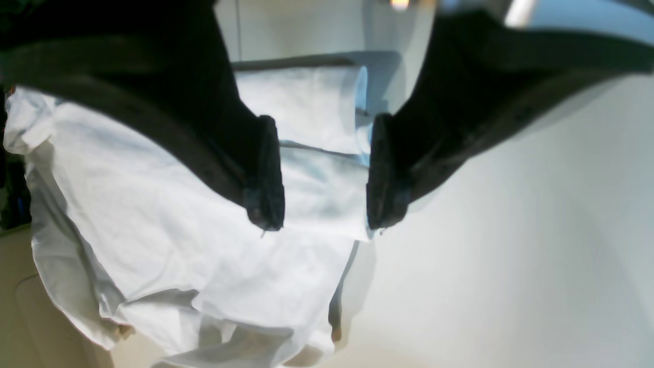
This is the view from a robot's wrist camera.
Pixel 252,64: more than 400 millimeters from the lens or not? No.
